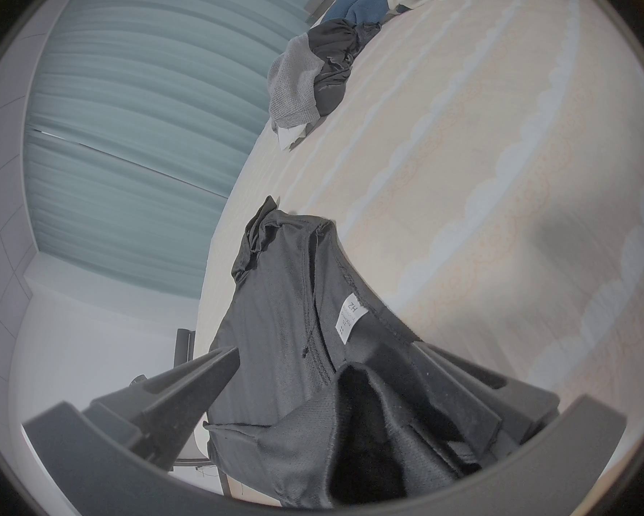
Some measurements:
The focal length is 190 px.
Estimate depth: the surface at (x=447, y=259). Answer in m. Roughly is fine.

0.09 m

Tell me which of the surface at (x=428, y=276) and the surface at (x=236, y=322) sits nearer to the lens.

the surface at (x=428, y=276)

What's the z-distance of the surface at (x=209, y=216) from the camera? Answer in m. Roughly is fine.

1.59 m

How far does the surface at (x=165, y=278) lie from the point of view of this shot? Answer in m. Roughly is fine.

1.90 m

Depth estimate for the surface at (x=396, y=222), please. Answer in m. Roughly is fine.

0.12 m

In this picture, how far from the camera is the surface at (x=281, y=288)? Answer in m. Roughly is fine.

0.21 m

